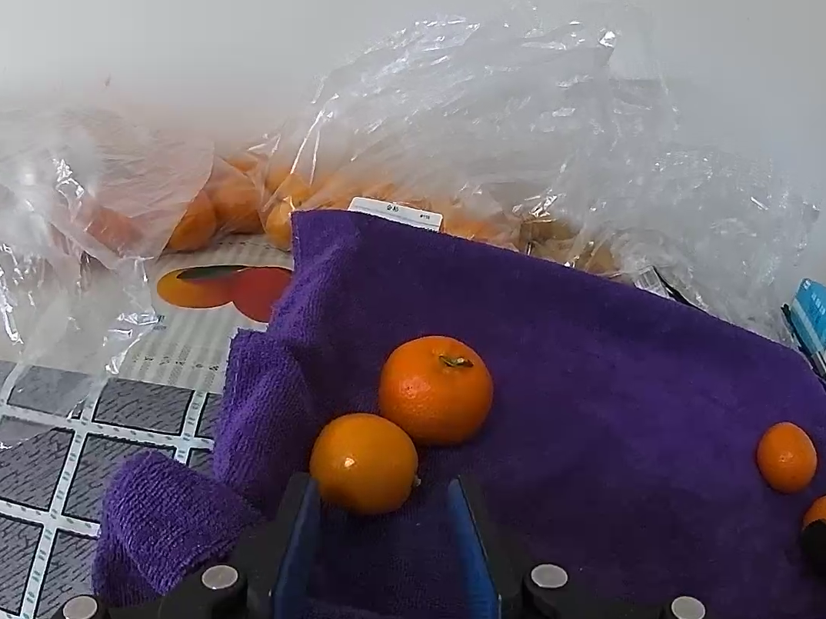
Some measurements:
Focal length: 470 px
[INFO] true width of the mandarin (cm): 3.4
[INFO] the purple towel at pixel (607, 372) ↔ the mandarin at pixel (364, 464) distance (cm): 16.1
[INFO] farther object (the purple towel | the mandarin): purple towel
